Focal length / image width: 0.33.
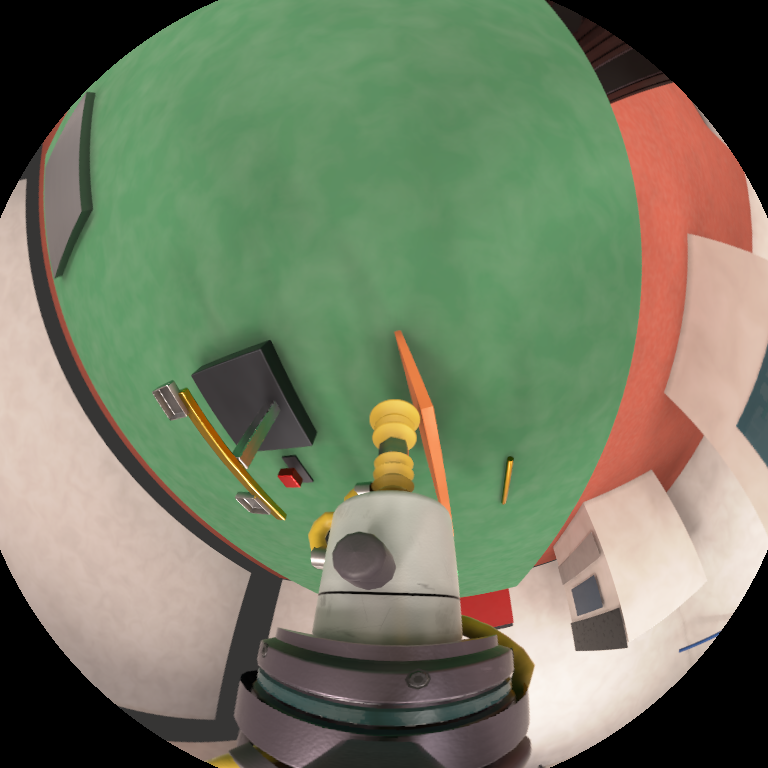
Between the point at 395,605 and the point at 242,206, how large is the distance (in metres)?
0.282

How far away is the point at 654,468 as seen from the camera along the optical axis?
1652mm

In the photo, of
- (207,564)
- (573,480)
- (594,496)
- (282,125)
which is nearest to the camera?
(282,125)

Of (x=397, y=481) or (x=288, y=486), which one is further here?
(x=288, y=486)

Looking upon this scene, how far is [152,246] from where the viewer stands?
6.99 inches

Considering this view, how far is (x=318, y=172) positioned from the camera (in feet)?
0.508

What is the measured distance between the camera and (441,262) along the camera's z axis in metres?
0.194

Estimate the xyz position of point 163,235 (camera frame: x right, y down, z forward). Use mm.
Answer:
(-252, -170, 173)

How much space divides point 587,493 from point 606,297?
2681mm

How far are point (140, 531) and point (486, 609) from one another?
16.225ft

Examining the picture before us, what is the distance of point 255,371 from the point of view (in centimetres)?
23.3

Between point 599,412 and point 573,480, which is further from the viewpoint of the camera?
point 573,480

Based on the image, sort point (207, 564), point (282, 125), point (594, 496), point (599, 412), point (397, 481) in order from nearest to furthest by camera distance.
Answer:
point (397, 481) < point (282, 125) < point (599, 412) < point (594, 496) < point (207, 564)

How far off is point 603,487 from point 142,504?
21.051ft

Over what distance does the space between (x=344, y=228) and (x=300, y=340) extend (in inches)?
4.57

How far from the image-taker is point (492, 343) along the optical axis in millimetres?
230

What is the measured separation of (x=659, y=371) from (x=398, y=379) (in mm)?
2146

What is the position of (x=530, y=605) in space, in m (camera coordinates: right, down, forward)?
(2.437, 3.684, 2.514)

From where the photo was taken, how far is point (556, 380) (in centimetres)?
24.6

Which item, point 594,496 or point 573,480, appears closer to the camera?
point 573,480

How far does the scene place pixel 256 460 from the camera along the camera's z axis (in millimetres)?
350

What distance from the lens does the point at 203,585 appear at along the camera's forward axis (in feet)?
9.516

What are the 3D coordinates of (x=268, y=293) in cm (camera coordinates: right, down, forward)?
(-11.1, -8.7, 21.5)
